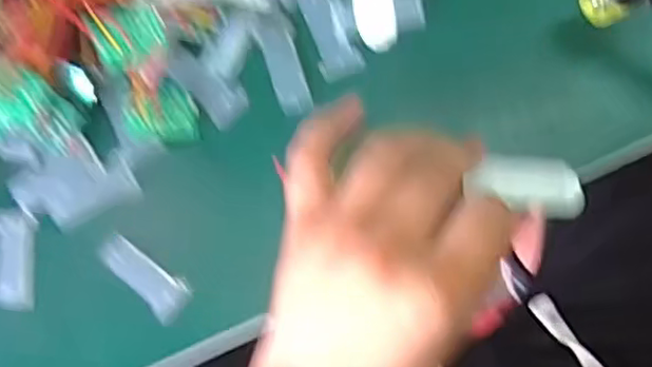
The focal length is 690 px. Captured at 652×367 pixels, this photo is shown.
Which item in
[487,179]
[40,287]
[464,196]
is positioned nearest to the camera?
[464,196]

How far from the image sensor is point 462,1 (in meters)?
0.368

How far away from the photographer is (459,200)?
301mm

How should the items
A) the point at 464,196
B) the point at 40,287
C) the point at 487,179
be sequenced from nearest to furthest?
the point at 464,196 < the point at 487,179 < the point at 40,287

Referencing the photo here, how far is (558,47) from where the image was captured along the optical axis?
369 millimetres

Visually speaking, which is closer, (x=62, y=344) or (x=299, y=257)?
(x=299, y=257)

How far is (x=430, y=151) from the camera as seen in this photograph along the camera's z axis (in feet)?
1.015

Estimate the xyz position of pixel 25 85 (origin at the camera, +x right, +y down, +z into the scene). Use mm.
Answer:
(-154, -50, 365)

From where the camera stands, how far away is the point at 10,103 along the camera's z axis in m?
0.369

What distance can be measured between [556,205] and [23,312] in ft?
0.927

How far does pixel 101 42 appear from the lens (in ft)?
1.195

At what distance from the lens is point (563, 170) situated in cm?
34.1

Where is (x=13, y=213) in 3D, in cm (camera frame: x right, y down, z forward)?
(-16.7, 1.6, 38.0)

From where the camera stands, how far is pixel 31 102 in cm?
36.7

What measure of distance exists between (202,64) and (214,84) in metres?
0.012

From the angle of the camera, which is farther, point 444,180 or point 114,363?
point 114,363

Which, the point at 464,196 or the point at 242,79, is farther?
the point at 242,79

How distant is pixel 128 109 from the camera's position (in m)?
0.372

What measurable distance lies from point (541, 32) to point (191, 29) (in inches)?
7.41

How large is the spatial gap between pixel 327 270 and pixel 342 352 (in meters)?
0.036

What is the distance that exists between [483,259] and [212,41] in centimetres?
18.4

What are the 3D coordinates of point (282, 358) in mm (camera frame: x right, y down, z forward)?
(-20, 79, 315)

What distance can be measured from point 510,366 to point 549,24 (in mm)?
238
